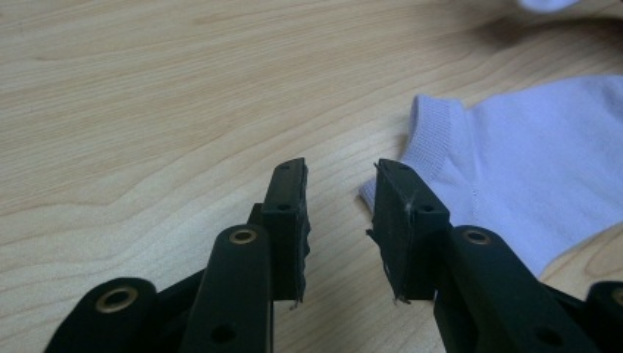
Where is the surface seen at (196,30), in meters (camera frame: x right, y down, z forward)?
(-0.072, -0.092, 0.198)

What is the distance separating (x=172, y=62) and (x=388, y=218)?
0.158 m

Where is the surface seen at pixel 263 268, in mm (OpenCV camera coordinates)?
(-9, 18, 62)

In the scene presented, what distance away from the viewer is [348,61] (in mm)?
190

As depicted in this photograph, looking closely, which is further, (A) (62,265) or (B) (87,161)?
(B) (87,161)

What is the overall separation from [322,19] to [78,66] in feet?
0.485

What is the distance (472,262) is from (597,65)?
220 mm

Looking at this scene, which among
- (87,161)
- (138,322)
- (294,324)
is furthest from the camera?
(87,161)

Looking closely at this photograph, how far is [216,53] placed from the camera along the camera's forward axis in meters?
0.188

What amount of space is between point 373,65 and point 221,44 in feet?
0.305

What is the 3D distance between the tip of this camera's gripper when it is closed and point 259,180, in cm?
4.8

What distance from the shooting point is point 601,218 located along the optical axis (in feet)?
0.452

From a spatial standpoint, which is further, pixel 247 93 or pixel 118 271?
pixel 247 93

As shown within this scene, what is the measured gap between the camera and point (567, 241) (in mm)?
136

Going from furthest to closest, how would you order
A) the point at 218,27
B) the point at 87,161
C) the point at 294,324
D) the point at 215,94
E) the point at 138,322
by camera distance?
the point at 218,27, the point at 215,94, the point at 87,161, the point at 294,324, the point at 138,322

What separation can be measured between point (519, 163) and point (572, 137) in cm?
3.9

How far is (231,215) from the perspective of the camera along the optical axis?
0.138 m

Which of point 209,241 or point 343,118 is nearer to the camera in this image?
point 209,241

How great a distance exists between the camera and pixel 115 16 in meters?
0.202

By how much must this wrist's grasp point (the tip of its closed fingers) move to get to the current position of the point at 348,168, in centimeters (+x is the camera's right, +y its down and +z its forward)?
(0.8, -1.1, 3.9)

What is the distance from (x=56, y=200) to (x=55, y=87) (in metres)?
0.072

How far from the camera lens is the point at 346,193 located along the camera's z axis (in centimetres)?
14.6

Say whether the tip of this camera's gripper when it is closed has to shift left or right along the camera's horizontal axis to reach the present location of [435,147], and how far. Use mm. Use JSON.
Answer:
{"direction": "right", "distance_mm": 47}

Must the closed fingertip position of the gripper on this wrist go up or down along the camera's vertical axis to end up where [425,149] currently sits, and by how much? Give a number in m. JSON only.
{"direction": "up", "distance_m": 0.020}

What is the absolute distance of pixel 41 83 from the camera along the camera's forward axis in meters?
0.171

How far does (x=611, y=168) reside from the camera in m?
0.156

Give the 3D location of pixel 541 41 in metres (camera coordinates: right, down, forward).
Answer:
(0.152, -0.089, 0.209)
